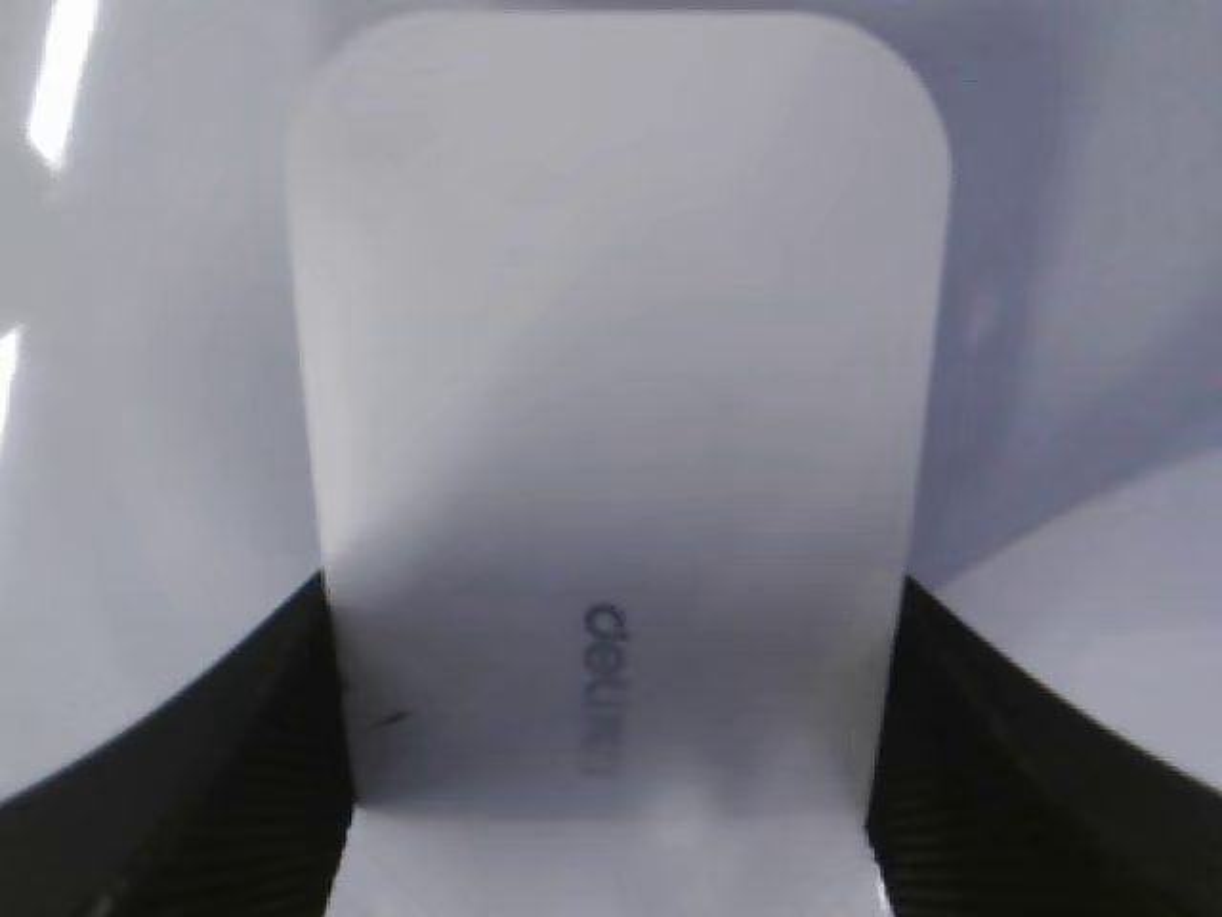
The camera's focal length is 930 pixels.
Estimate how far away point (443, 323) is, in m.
0.095
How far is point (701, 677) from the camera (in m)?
0.107
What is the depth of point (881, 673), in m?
0.101
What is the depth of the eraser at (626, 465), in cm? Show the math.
Physical size ≈ 6.3 cm
Endpoints: (314, 465), (917, 465)
Apparent size = 917 − 314 = 603 px
Distance from the camera = focal length × physical size / apparent size = 930 × 6.3 / 603 = 9.7 cm
